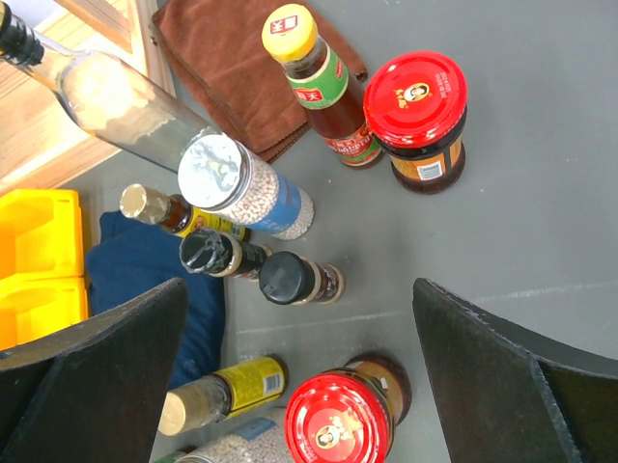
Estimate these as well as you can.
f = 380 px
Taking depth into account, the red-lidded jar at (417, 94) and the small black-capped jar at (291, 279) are 6.1 inches apart.
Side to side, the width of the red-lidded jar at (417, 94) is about 2.5 inches.
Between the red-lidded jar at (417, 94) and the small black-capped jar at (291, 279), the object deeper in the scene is the small black-capped jar.
